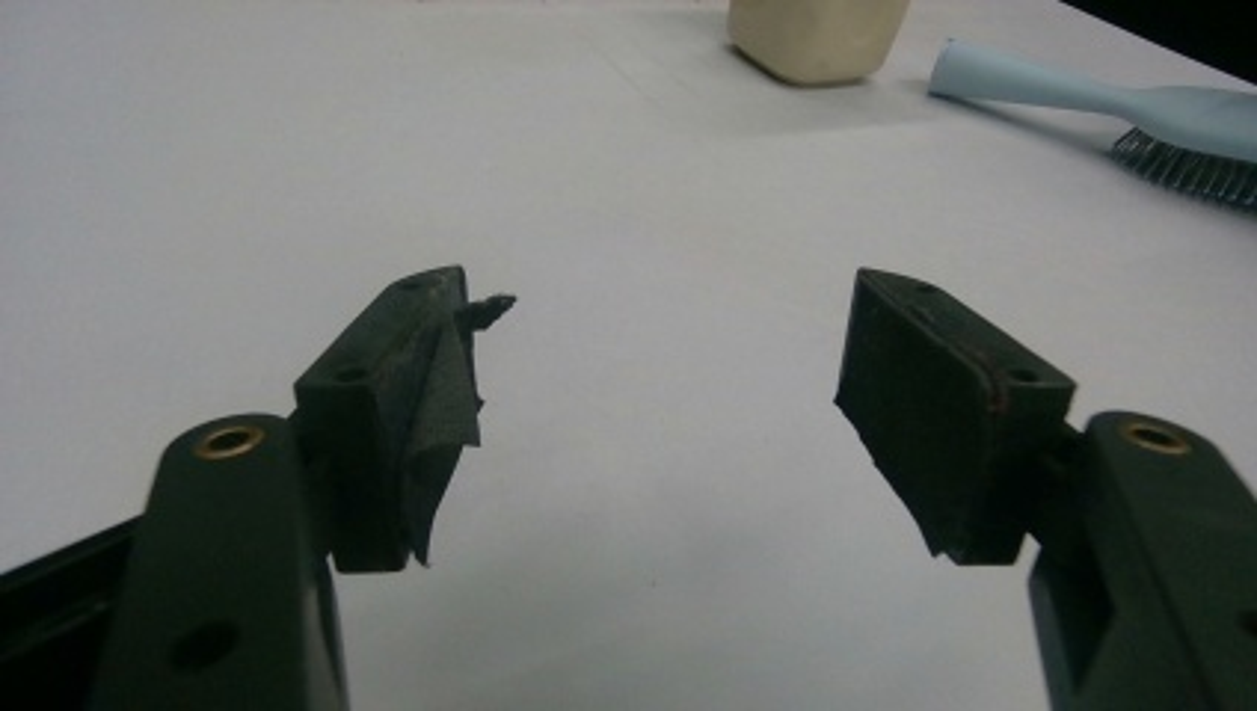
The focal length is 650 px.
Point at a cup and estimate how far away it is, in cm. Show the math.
Position in the image: (813, 39)
Edge pixels: (730, 42), (893, 42)
Span in pixels = 893 − 730 = 163 px
Actual span ≈ 9.4 cm
Distance = focal length × actual span ÷ span in pixels = 650 × 9.4 ÷ 163 = 37.5 cm
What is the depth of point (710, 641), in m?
0.138
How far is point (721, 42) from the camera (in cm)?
41.2
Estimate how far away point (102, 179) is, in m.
0.222
